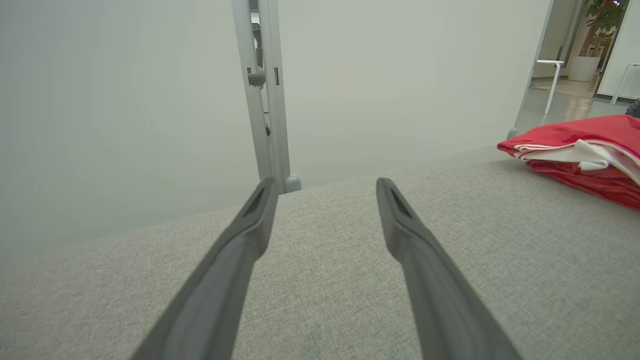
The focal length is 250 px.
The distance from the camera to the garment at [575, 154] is 11.1 inches.
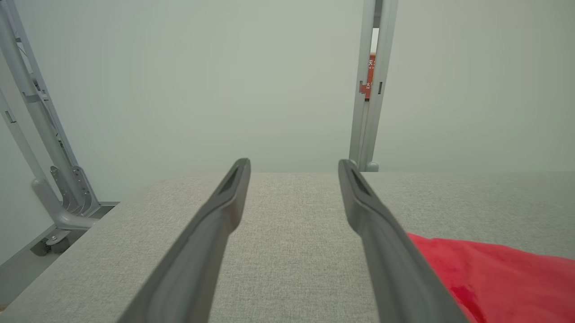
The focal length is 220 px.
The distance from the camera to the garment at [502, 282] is 7.0 inches.
